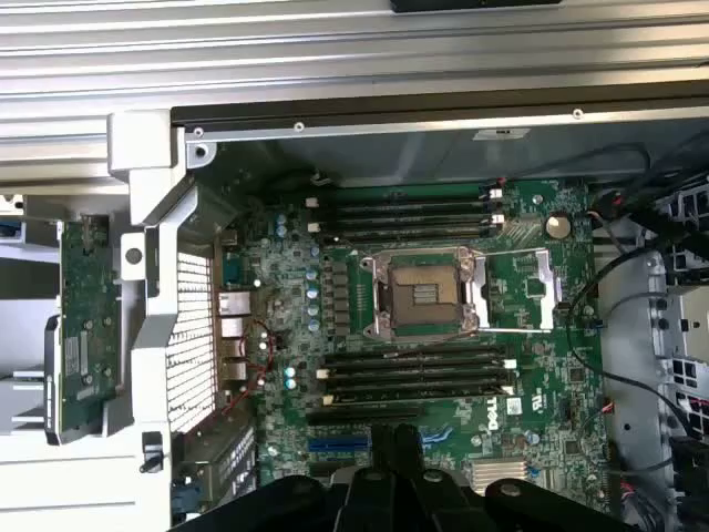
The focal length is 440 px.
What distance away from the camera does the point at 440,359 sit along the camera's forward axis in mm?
354

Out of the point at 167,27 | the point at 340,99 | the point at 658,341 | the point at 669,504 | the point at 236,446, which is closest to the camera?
the point at 340,99

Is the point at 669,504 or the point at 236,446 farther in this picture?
the point at 669,504

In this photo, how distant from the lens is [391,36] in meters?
0.394

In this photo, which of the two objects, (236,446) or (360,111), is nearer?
(360,111)

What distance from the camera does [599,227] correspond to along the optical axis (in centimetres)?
36.4

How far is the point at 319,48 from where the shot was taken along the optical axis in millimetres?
393

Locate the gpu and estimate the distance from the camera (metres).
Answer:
[89,323], 0.320 metres

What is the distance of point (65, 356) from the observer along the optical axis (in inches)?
11.80

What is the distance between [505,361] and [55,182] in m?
0.419

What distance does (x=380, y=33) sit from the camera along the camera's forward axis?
394 millimetres

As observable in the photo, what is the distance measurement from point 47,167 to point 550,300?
0.439 metres

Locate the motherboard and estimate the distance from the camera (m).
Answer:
(443,366), 0.353 m

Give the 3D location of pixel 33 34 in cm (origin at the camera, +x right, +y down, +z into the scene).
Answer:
(-29.3, -21.6, 39.5)

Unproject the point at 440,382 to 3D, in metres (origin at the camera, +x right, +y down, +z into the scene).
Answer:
(0.070, 0.090, 0.352)

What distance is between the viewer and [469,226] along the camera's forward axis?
359 millimetres

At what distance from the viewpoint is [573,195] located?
362mm

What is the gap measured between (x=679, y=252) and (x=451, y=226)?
18.2cm

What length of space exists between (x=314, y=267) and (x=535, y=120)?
204mm
